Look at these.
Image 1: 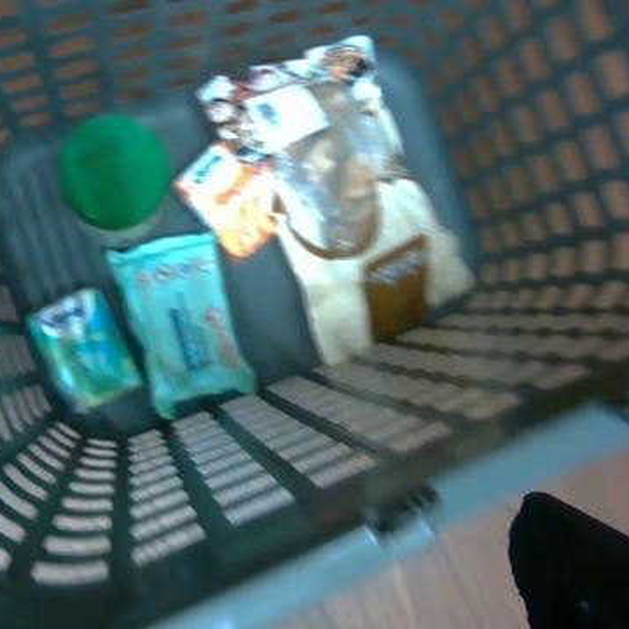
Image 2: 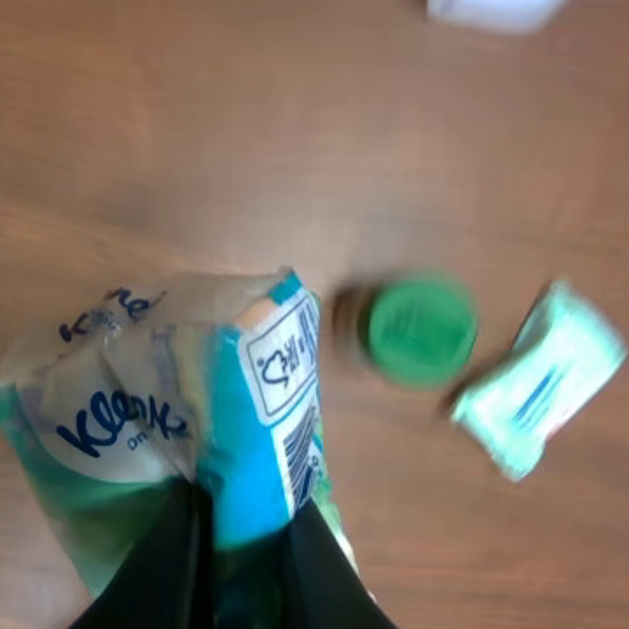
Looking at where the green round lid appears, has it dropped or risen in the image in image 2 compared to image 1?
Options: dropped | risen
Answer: dropped
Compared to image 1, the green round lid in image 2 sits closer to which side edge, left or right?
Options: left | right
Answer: right
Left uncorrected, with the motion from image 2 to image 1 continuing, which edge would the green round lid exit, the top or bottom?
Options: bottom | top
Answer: top
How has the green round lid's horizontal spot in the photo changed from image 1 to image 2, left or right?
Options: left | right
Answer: right
